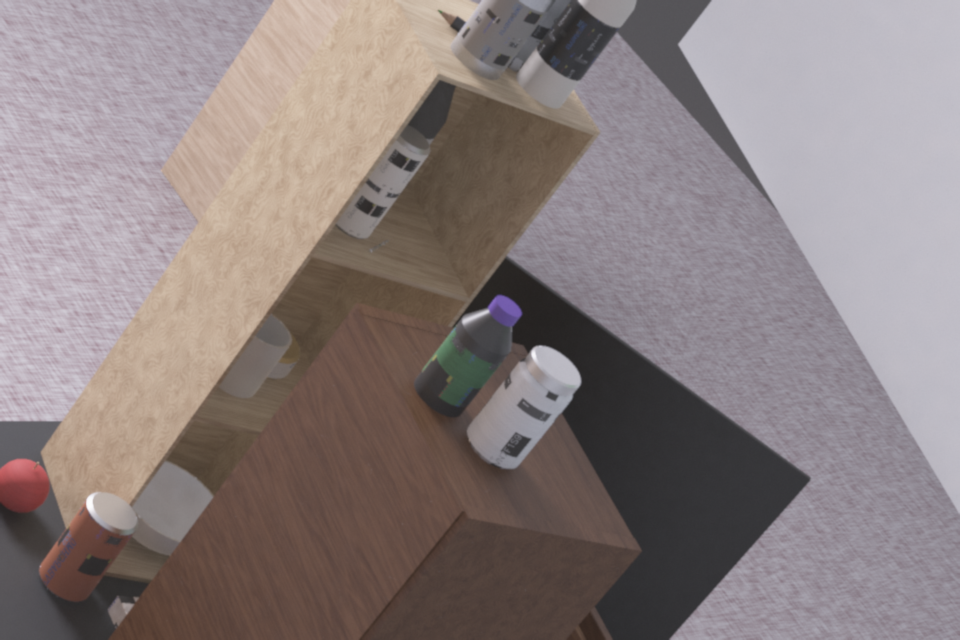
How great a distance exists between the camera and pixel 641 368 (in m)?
2.938

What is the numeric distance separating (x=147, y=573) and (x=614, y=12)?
35.30 inches

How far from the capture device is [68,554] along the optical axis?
2743 millimetres

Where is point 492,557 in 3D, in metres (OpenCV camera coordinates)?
(0.012, 0.226, 2.293)

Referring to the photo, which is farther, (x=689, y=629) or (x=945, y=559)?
(x=945, y=559)

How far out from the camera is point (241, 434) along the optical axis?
9.996ft

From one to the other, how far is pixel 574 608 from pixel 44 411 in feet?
7.605

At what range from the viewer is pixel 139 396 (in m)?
2.816

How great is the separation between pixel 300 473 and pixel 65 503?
55.7 centimetres

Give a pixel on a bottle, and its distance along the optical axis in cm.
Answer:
(468,358), 232.6 cm

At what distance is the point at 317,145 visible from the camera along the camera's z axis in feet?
8.685

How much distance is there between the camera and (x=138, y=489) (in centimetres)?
277.3

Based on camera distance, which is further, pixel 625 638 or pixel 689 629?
pixel 689 629

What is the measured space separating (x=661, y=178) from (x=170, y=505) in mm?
4510

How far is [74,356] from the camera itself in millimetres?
4734

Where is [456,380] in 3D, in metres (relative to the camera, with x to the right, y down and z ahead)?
(-0.023, 0.059, 2.337)

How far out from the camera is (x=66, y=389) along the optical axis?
15.196ft

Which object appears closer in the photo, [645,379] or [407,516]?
[407,516]
